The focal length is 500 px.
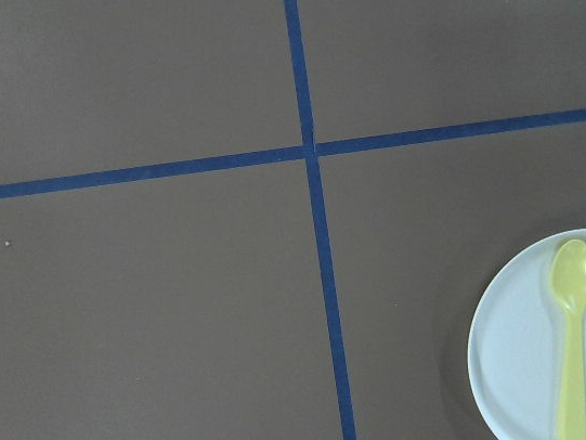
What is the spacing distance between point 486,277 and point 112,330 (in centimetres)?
29.3

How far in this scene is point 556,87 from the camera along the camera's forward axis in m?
0.393

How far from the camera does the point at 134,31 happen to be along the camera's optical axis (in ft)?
1.274

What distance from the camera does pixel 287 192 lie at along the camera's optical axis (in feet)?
1.276

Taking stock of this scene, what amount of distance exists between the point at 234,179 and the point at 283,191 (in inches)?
1.52

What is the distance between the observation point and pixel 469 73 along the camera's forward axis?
392 millimetres

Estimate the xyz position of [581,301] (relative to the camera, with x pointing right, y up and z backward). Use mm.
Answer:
(220, -62, -378)

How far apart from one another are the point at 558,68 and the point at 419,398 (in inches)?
11.03

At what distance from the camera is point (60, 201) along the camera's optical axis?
0.386 m

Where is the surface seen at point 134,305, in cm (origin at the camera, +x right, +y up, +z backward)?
(-12.1, -6.5, -38.6)

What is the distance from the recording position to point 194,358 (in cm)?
38.6

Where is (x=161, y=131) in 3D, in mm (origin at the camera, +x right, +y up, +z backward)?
(-100, 67, -388)

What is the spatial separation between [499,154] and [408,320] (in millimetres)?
148

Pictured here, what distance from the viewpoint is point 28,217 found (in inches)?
15.18

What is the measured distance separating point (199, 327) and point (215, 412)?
0.066 m

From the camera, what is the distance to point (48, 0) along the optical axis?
388 millimetres

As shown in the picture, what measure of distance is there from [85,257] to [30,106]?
0.399 feet

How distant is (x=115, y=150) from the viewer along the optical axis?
0.387m
